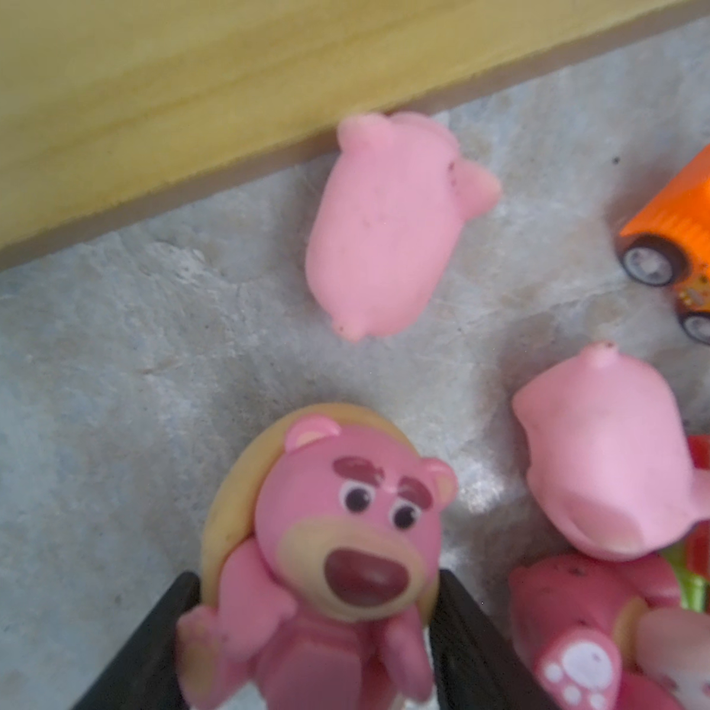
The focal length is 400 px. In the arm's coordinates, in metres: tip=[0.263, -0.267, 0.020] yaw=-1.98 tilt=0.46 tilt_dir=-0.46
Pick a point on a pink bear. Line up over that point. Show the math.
Pink bear: at (312, 629)
Spot straight below the gripper: (310, 594)
Error right in the image: about 0.000 m
Error up in the image: about 0.005 m, ignoring height (the point only appears below the landing spot because of the viewpoint)
Image right, in the arm's axes = (cos(yaw), sin(yaw)) = (cos(-1.98), sin(-1.98)) = (-0.398, -0.917)
Image up, in the arm's axes = (-sin(yaw), cos(yaw)) = (0.917, -0.398)
Move = error right * image right + error up * image up = 0.000 * (-0.398, -0.917) + 0.005 * (0.917, -0.398) = (0.005, -0.002) m
Goal = tip + move = (0.263, -0.267) + (0.005, -0.002) = (0.268, -0.269) m
Length of the move = sqrt(0.005^2 + (-0.002)^2) = 0.005 m
Lined up to begin with (within 0.02 m)? 0.005 < 0.02, so yes
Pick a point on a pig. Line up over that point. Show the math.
Pig: at (403, 193)
Spot straight below the gripper: (310, 594)
Error right in the image: about 0.018 m
Error up in the image: about 0.081 m
Image right, in the arm's axes = (cos(yaw), sin(yaw)) = (cos(-1.98), sin(-1.98)) = (-0.398, -0.917)
Image up, in the arm's axes = (-sin(yaw), cos(yaw)) = (0.917, -0.398)
Move = error right * image right + error up * image up = 0.018 * (-0.398, -0.917) + 0.081 * (0.917, -0.398) = (0.067, -0.049) m
Goal = tip + move = (0.263, -0.267) + (0.067, -0.049) = (0.330, -0.316) m
Length of the move = sqrt(0.067^2 + (-0.049)^2) = 0.083 m
Lined up to begin with (within 0.02 m)? 0.083 >= 0.02, so no
